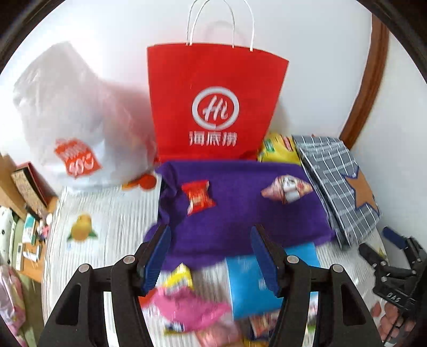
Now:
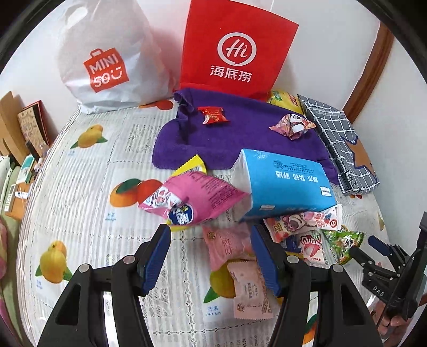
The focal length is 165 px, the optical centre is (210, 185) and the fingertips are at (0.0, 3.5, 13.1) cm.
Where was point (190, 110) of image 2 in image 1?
[172, 195]
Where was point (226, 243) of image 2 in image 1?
[214, 340]
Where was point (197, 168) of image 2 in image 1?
[184, 281]
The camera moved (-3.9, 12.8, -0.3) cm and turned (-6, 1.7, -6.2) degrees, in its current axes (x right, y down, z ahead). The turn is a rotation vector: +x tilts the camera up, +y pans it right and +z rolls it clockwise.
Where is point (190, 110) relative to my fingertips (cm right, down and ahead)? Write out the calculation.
Same point in image 1: (172, 195)
Lens distortion: too large to triangulate
Estimated depth ≈ 30.7 cm
Right of the camera ≈ -4.1 cm
Down from the camera ≈ -15.1 cm
Offset = (right, down, depth) - fingertips = (-4.1, -15.1, 30.7) - (0.0, 3.5, 13.1) = (-4.1, -18.6, 17.6) cm
Between the fingers? no
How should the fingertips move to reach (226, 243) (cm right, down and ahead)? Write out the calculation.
Same point in image 1: (214, 340)
Lens distortion: too large to triangulate
Estimated depth ≈ 16.8 cm
Right of the camera ≈ 1.8 cm
Down from the camera ≈ 6.3 cm
Offset = (right, down, depth) - fingertips = (1.8, 6.3, 16.8) - (0.0, 3.5, 13.1) = (1.8, 2.8, 3.7) cm
Between the fingers? no
